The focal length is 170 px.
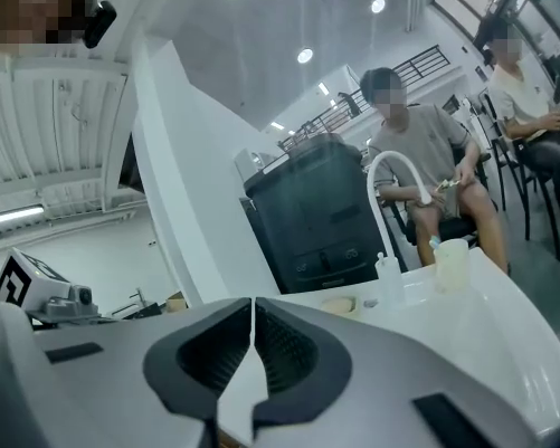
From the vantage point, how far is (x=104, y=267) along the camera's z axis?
92.02 inches

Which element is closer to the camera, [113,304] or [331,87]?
[113,304]

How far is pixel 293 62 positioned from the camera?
139.36 inches

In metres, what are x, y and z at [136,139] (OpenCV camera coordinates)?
(-1.393, -0.845, 1.204)

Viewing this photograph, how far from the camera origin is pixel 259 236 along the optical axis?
108.1cm

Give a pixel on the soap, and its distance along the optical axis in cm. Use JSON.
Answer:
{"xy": [339, 304], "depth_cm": 46.7}

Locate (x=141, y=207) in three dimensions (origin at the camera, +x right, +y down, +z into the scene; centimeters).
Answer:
(-306.8, -35.7, 301.8)

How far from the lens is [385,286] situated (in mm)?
379

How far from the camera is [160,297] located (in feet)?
10.102

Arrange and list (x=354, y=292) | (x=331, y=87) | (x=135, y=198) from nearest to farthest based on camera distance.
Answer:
1. (x=354, y=292)
2. (x=135, y=198)
3. (x=331, y=87)

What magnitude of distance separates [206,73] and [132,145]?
283.0 cm

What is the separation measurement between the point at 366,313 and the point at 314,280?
1.160ft

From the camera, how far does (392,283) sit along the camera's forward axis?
36.5 centimetres

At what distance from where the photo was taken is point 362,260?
64.7 cm

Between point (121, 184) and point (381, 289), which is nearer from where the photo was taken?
point (381, 289)

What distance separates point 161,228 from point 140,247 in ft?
9.519

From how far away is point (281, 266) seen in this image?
33.24 inches

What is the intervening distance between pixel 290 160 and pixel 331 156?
16.6 cm
